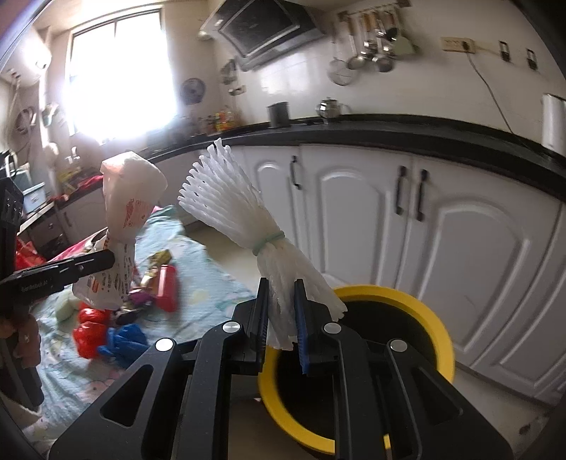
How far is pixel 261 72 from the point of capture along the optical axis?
139.1cm

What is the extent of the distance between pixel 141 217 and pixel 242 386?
27.6 centimetres

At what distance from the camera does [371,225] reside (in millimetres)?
599

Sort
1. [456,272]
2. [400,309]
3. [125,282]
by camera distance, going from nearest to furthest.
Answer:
[125,282] < [400,309] < [456,272]

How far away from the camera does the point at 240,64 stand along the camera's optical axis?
1414 mm

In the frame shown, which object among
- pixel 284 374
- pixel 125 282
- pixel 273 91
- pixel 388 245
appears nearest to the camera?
pixel 125 282

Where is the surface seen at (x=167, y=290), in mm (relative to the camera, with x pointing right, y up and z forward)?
(-177, -91, 297)

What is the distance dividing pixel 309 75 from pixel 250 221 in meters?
1.388

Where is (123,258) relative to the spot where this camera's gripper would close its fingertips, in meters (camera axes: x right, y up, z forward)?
(-0.152, 0.011, 0.038)

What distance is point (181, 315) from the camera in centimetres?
28.4

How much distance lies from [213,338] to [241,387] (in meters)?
0.287

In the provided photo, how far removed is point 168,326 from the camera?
264 mm

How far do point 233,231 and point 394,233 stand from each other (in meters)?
0.527

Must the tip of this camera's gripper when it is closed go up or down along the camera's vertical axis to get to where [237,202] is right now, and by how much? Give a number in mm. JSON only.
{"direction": "up", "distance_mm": 56}

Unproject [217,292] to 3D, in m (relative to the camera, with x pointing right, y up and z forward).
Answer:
(-0.101, -0.095, 0.324)

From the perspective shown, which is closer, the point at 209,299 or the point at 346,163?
the point at 209,299

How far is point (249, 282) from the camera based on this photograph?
1175 mm

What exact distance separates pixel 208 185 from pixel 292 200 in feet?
2.415

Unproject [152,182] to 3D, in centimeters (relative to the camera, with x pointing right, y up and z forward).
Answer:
(-11.6, 4.5, 16.9)

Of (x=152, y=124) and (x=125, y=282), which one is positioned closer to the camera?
(x=125, y=282)

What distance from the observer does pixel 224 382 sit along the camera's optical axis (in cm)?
5.2

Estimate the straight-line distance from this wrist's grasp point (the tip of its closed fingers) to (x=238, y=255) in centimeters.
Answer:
130.9

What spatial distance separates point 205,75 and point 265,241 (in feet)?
8.242

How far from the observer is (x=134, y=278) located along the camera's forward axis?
330mm

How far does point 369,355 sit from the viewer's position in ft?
0.213

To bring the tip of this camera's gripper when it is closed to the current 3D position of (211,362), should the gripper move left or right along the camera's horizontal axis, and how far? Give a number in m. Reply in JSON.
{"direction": "left", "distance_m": 0.023}

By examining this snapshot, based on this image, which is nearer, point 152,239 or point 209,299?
point 209,299
